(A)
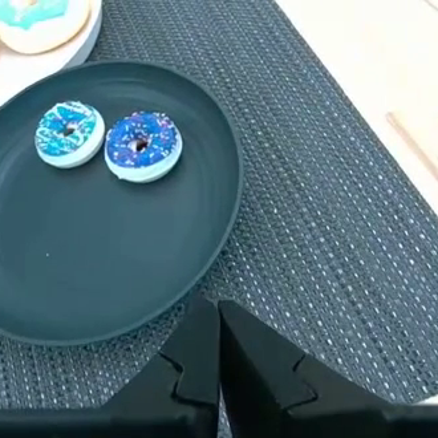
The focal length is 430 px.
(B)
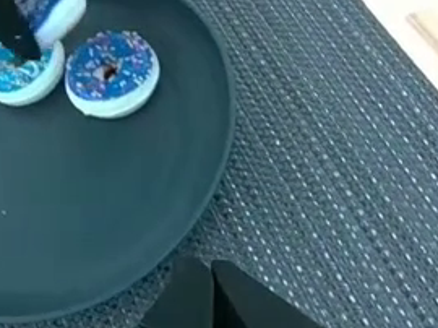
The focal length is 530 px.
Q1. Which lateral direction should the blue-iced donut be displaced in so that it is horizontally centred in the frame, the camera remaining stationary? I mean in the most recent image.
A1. right

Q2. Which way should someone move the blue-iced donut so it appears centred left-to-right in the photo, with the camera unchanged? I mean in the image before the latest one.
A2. right

